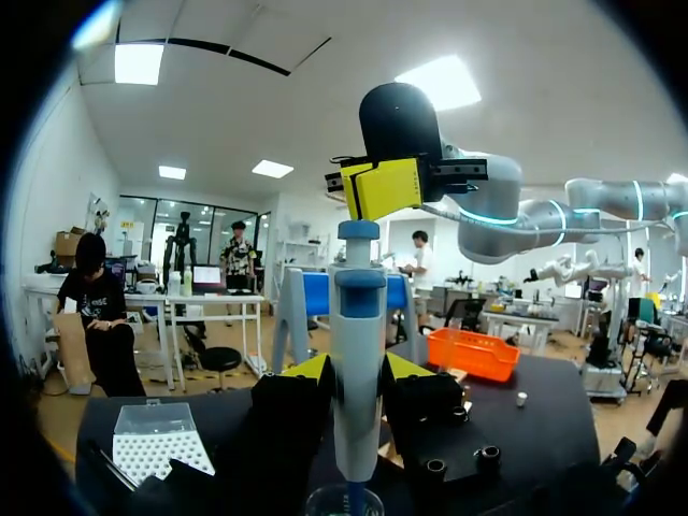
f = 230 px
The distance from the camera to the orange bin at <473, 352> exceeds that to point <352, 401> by 44 cm.
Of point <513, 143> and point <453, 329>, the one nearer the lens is point <453, 329>.
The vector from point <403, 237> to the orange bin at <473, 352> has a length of 568 cm.
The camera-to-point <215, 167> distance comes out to 324 cm.
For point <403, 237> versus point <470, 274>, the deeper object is point <403, 237>.
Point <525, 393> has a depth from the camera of 39 cm.
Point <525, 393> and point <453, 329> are 28 cm apart.
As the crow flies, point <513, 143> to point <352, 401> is 305 cm.
